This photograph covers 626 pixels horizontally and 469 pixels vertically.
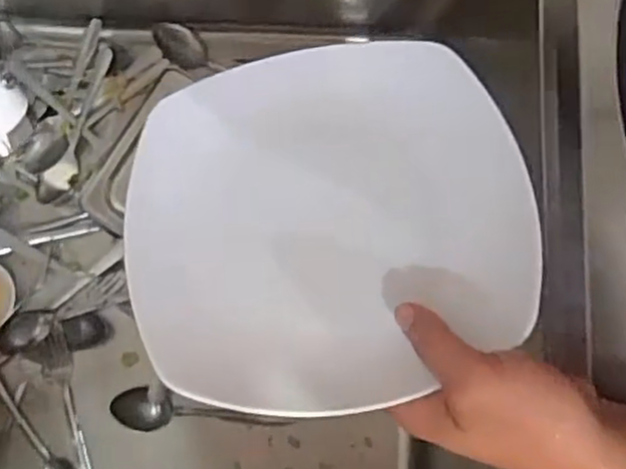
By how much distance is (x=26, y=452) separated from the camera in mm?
681

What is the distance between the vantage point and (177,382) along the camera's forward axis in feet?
1.259

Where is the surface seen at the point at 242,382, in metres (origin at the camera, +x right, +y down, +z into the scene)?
(-0.040, 0.080, 0.387)

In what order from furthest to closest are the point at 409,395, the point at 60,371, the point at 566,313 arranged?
the point at 60,371, the point at 566,313, the point at 409,395

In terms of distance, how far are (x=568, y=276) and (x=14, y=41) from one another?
22.90 inches

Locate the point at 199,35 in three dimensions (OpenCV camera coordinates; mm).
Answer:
(-118, -205, 712)

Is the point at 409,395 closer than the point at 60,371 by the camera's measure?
Yes

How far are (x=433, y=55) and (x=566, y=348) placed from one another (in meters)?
0.190

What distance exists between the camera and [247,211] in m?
0.448

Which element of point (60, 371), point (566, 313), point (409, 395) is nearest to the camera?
point (409, 395)

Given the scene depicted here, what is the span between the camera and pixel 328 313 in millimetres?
416

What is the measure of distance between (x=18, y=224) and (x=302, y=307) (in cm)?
39.0

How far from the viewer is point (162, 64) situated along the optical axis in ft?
2.343

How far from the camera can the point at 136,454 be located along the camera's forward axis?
2.210 ft

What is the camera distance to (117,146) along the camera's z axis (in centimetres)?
71.4

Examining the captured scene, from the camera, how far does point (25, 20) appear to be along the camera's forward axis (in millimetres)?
703

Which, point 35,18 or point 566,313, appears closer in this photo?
point 566,313

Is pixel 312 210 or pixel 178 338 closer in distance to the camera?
pixel 178 338

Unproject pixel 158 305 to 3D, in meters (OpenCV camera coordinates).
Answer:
(-0.093, 0.042, 0.414)

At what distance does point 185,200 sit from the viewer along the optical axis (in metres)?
0.447

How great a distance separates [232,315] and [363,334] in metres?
0.076

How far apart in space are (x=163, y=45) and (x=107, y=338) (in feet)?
0.993

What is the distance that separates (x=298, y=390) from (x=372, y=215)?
0.389ft
